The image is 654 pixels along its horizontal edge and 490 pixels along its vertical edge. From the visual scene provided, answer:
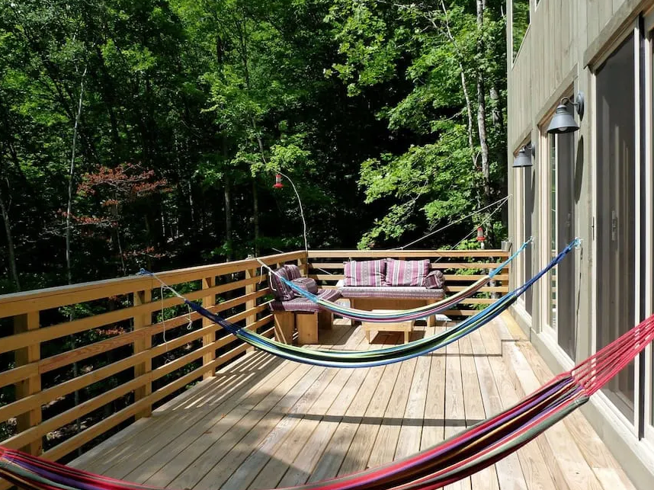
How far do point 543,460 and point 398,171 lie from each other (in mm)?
8511

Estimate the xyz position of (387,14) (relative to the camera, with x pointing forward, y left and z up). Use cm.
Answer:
(1091, -132, 501)

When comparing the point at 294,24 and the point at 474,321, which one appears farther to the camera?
the point at 294,24

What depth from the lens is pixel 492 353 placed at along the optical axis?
4649mm

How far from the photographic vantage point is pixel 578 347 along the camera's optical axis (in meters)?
2.99

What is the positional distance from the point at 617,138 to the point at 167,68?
12867 mm

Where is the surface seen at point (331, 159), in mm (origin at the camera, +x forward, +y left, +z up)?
(14132, -141, 2389)

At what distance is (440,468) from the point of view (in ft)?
4.44

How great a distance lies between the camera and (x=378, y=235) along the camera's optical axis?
11.9 metres

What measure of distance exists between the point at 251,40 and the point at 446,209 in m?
6.48

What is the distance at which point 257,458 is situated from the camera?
250cm

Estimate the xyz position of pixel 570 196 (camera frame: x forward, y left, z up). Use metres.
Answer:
(3.43, -1.67, 0.33)

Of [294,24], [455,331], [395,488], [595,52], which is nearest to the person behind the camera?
[395,488]

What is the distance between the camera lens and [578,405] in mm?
1303

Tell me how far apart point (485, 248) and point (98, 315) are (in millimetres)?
7943

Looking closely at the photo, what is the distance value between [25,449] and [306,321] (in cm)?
311

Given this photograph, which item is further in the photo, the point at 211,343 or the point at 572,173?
the point at 211,343

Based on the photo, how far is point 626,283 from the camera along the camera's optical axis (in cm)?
223

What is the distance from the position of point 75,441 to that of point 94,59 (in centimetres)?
1203

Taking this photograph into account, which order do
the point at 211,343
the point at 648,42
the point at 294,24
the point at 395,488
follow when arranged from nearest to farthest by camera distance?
the point at 395,488, the point at 648,42, the point at 211,343, the point at 294,24

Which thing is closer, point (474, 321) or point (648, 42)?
point (648, 42)

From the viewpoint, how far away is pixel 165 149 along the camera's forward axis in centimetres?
1403

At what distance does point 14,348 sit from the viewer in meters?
2.21
